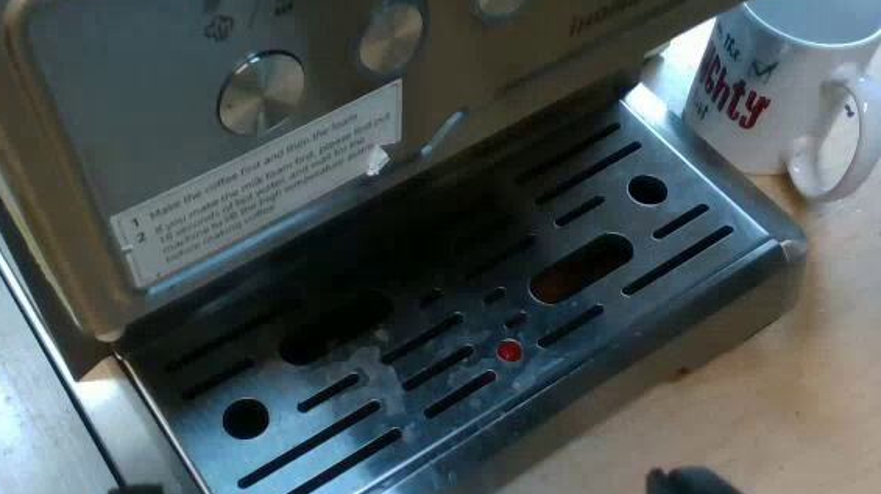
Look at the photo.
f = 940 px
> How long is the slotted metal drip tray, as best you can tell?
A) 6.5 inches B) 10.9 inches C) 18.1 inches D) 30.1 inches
B)
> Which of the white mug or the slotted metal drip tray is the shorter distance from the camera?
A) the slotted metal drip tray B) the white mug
A)
